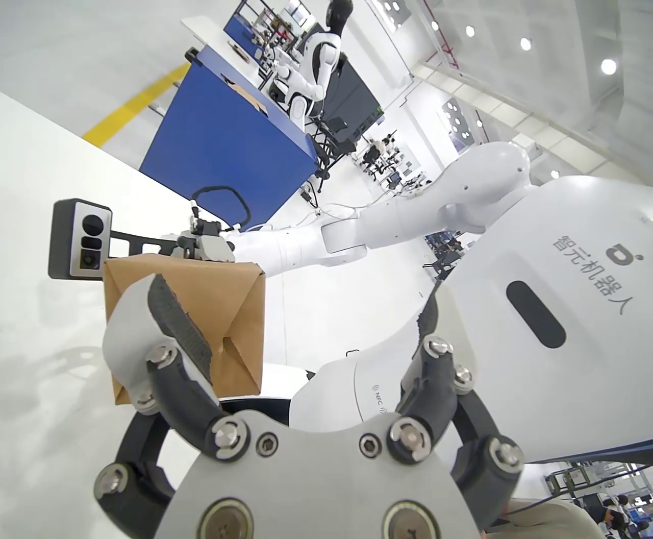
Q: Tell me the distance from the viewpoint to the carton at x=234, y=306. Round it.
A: About 14 centimeters.
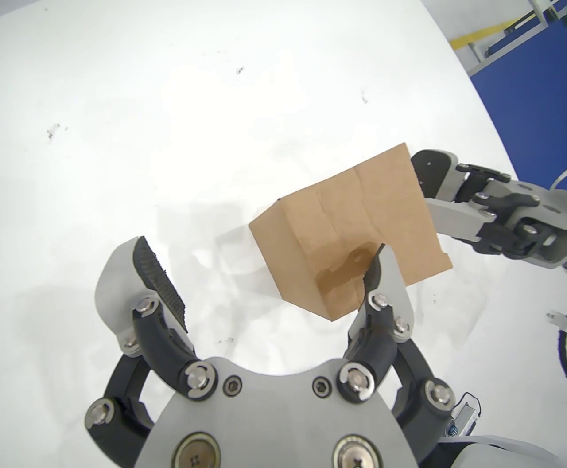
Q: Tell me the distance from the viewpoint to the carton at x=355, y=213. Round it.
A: About 12 centimeters.
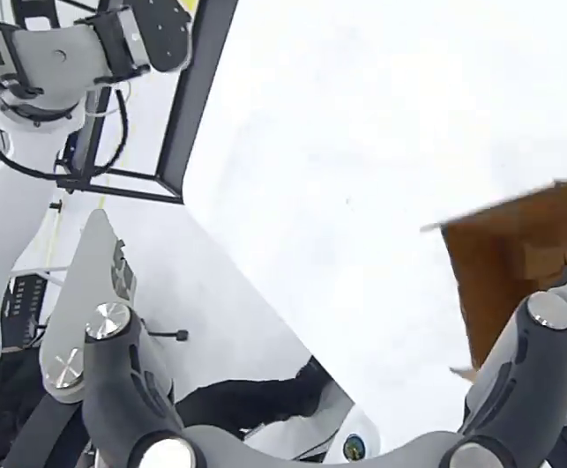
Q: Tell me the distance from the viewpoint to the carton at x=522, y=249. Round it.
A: About 26 centimeters.
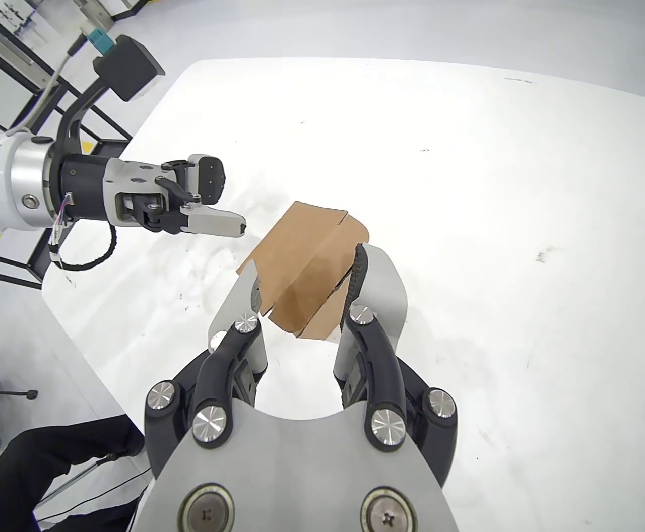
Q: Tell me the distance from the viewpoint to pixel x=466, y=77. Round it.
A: About 29 centimeters.
